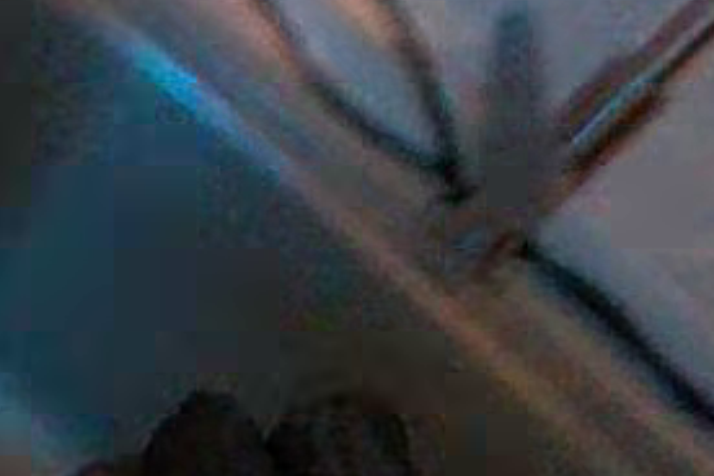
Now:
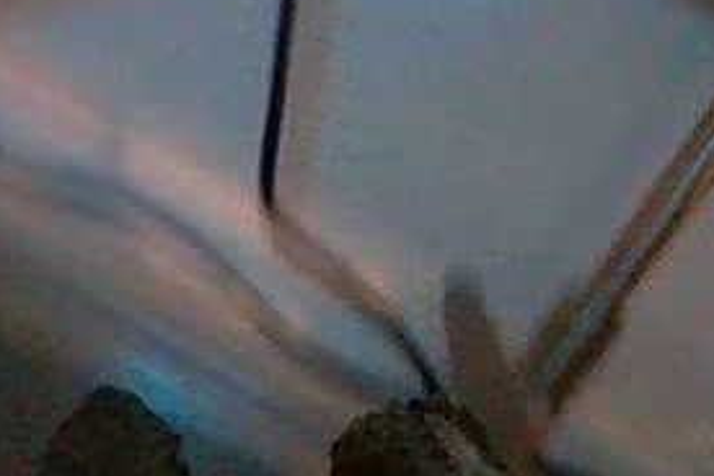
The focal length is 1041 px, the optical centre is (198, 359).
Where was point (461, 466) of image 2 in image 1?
on the gripper
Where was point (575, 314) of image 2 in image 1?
[618, 83]
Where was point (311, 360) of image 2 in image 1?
[325, 98]
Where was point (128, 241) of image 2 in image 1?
out of view
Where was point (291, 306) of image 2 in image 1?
[314, 36]
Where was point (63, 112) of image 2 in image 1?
out of view
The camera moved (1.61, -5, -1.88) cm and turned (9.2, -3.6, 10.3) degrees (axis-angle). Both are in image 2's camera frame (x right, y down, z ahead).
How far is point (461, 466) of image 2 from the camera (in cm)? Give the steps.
Same point in image 1: it moves with the camera, so can't triangulate
Depth by eye ~ 8.5 cm
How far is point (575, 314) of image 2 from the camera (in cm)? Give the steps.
Same point in image 1: (618, 83)
Lens distortion: small
With the camera's turn undone = (618, 83) rotated by (-9.2, 3.6, -10.3) degrees = (638, 175)
Shift in y = 175 - 314 = -139 px
Pixels from centre = 175 - 359 = -184 px
Depth = (focal length * move down - pixels from centre * move ahead) / shift = (1041 * (-5) - (-184) * (-1.88)) / (-139) = (-5205 - 345.92) / (-139) = -5550.92 / (-139) = 39.9 cm
